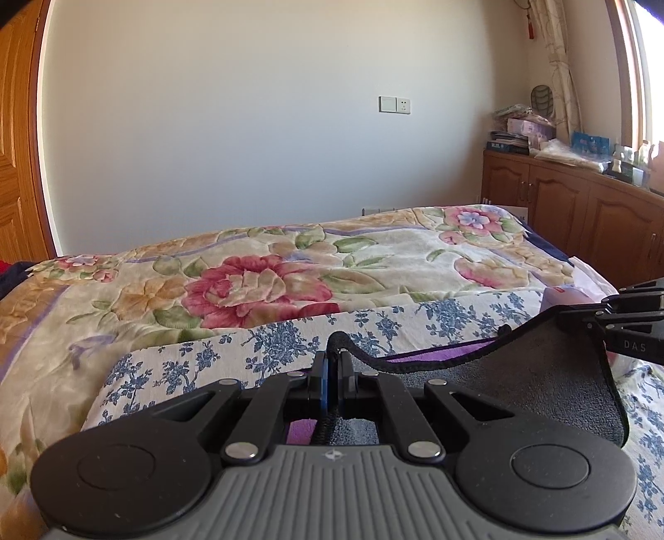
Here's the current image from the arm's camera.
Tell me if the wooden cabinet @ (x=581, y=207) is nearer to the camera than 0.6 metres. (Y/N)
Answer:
N.
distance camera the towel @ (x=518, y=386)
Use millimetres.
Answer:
Approx. 190 millimetres.
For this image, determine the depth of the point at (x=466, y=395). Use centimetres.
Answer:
Approx. 8.4 centimetres.
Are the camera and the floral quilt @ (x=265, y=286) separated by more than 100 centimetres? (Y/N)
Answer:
N.
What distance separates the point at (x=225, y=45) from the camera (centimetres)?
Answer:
Approx. 104.3 centimetres.
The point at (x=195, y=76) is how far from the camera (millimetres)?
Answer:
Approx. 1081 millimetres.
